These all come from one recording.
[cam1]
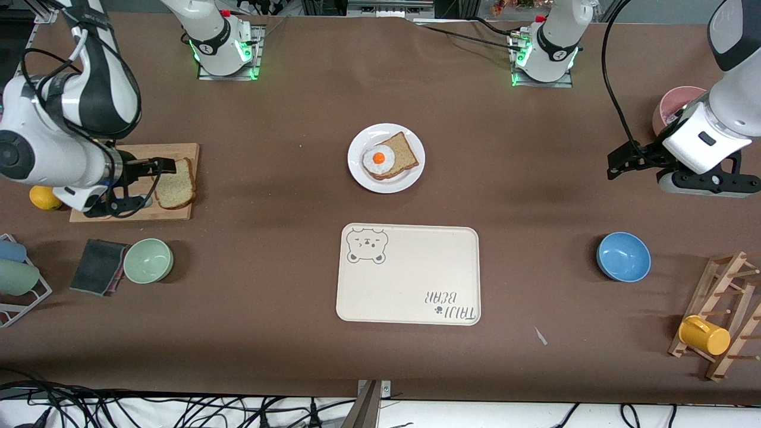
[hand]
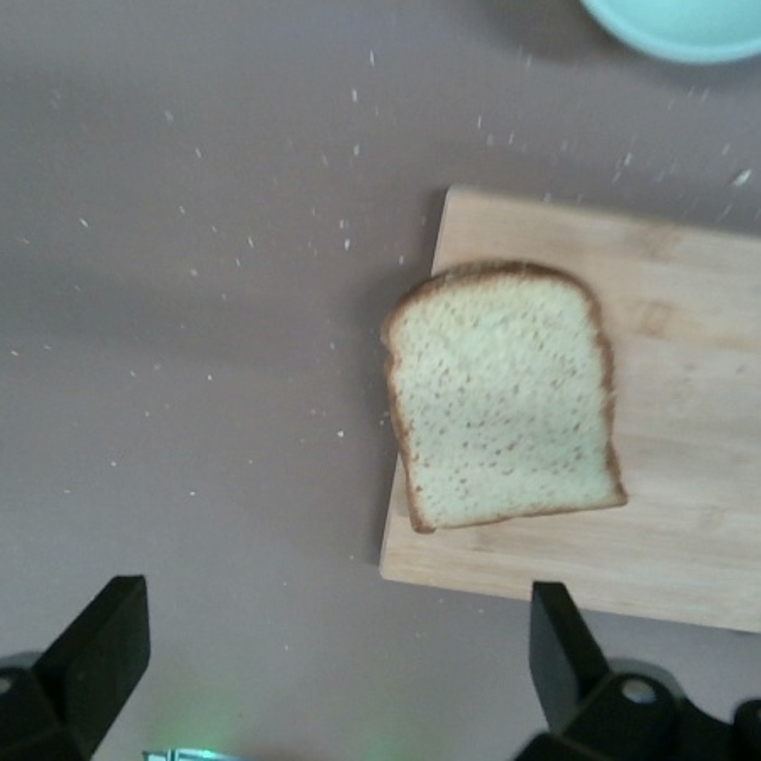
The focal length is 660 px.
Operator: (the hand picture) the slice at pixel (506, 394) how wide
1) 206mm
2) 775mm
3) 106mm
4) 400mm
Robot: 3)
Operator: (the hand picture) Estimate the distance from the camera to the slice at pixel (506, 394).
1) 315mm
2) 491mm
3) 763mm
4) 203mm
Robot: 1)
